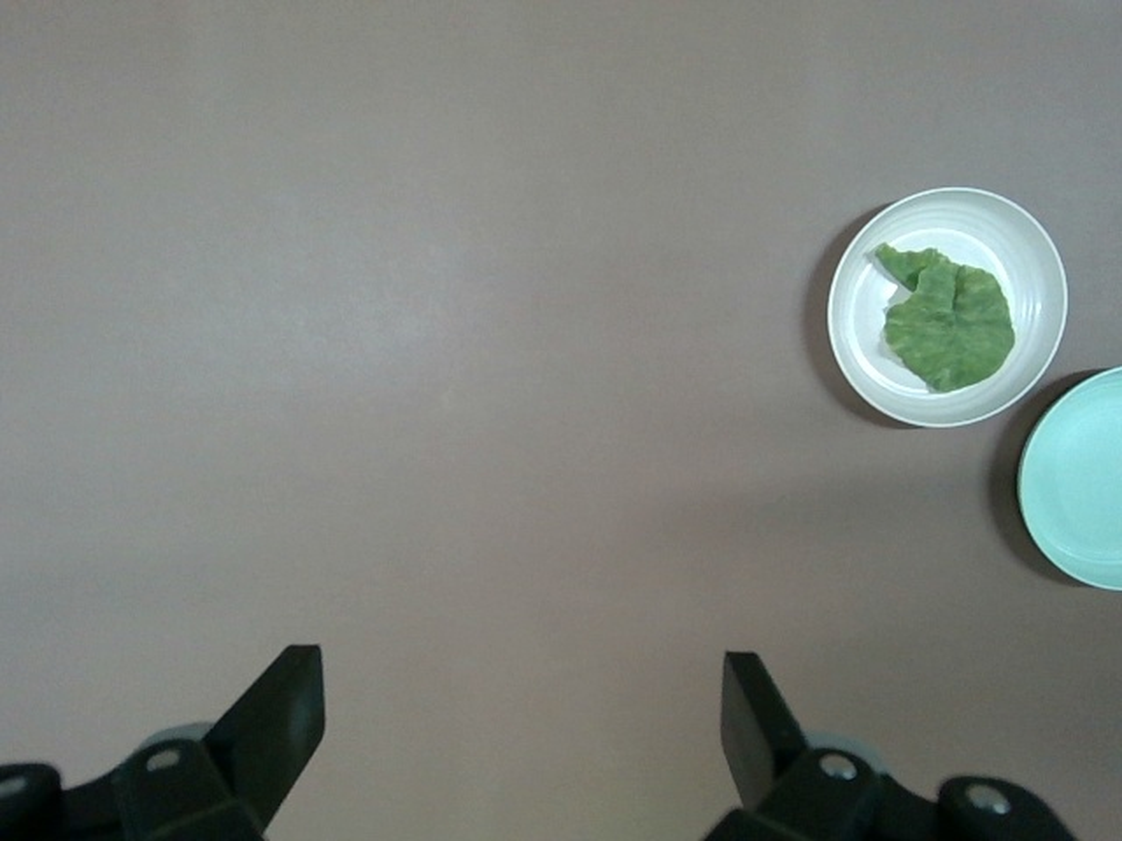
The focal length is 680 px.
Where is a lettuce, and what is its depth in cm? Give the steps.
Pixel: (949, 319)
Opposite edges: (940, 254), (955, 389)
Span in the image = sqrt((955 - 940)**2 + (389 - 254)**2) = 136 px
True span ~ 11.6 cm
Distance from the camera = focal length * true span / span in the image = 680 * 11.6 / 136 = 58.0 cm
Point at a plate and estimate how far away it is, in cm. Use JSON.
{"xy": [1035, 279], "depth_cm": 56.4}
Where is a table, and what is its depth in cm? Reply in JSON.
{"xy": [519, 694], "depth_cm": 63.3}
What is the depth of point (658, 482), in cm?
60.8
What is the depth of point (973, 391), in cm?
58.1
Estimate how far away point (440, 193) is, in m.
0.582
